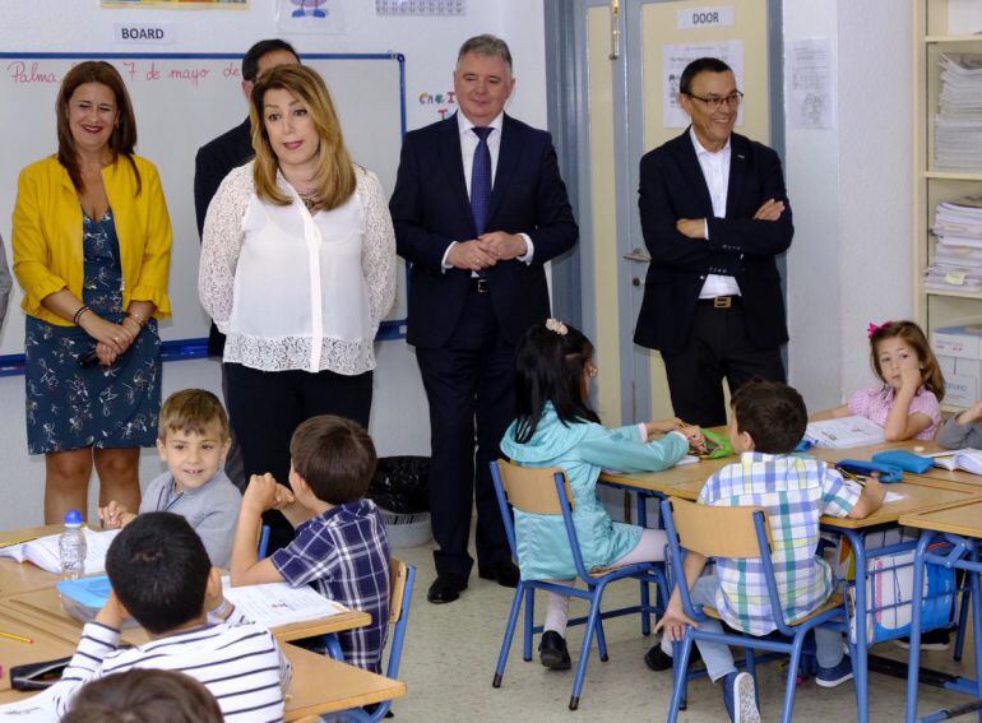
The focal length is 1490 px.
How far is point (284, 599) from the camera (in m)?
2.971
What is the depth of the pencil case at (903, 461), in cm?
404.7
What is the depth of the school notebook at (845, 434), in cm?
444.1
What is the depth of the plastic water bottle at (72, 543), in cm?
329.9
